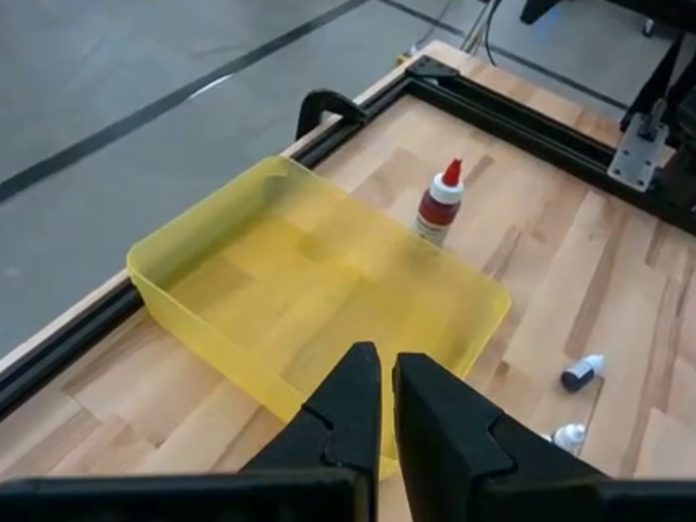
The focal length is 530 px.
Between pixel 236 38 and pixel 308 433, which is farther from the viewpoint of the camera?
pixel 236 38

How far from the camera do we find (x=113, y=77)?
2.13 m

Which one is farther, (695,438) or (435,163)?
(435,163)

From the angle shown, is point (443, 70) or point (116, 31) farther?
point (116, 31)

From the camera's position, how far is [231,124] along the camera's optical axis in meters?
2.04

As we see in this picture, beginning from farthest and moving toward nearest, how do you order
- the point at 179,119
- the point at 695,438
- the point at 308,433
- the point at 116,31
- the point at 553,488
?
1. the point at 116,31
2. the point at 179,119
3. the point at 695,438
4. the point at 308,433
5. the point at 553,488

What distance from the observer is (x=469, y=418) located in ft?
0.24

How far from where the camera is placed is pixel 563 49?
2.98 metres

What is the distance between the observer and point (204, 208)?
460mm

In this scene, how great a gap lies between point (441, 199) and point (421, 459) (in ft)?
1.32

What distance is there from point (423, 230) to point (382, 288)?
0.07 m

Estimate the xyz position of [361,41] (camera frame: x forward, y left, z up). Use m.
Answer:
(2.673, -0.068, 1.102)

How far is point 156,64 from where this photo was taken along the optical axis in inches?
88.46

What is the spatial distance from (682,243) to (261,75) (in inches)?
79.39

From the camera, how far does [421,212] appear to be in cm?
49.3

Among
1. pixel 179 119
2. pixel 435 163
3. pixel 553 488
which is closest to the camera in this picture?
pixel 553 488

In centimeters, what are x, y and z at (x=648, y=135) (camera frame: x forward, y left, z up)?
(70.8, -40.1, 16.7)

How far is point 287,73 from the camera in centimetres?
235.5

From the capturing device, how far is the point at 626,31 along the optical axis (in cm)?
328.7

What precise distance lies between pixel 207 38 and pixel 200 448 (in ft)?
8.01

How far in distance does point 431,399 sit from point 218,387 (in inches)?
13.82

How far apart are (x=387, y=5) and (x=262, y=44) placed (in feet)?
3.04

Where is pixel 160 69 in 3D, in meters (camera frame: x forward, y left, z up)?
(2.224, 0.791, 0.806)
